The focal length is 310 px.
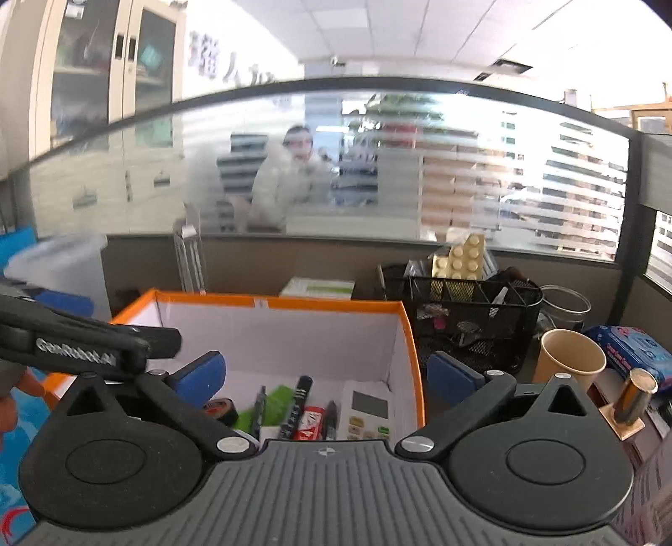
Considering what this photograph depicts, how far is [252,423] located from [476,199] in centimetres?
37.2

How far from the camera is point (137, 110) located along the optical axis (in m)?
0.981

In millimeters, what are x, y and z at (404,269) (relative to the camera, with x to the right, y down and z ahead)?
(102, -12, 393)

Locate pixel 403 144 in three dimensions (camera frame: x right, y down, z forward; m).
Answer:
(0.101, -0.171, 0.365)

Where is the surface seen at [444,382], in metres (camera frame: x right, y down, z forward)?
(0.047, 0.041, 0.113)

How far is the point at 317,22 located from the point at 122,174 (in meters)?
3.436

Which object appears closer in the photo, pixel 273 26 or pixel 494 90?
pixel 494 90

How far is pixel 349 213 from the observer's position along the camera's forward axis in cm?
41.5

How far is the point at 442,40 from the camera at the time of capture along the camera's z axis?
2874 mm

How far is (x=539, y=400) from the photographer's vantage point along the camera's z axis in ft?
0.214

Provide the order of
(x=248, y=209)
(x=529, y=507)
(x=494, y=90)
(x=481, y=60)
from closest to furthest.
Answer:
(x=529, y=507) → (x=494, y=90) → (x=248, y=209) → (x=481, y=60)

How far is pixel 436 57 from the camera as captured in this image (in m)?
3.502

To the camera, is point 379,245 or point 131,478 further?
point 379,245

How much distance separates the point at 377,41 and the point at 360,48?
33.3 cm

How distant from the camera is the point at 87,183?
49.2 cm

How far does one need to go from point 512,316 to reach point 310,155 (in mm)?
321

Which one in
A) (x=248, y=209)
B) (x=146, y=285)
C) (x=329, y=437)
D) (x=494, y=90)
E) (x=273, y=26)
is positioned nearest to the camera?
(x=329, y=437)

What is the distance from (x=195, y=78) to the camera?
5.896 ft

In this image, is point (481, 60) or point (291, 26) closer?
point (291, 26)

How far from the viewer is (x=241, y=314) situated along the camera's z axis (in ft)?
1.064

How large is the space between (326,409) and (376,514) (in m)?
0.264

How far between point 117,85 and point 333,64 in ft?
13.700

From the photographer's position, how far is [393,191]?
0.391 metres
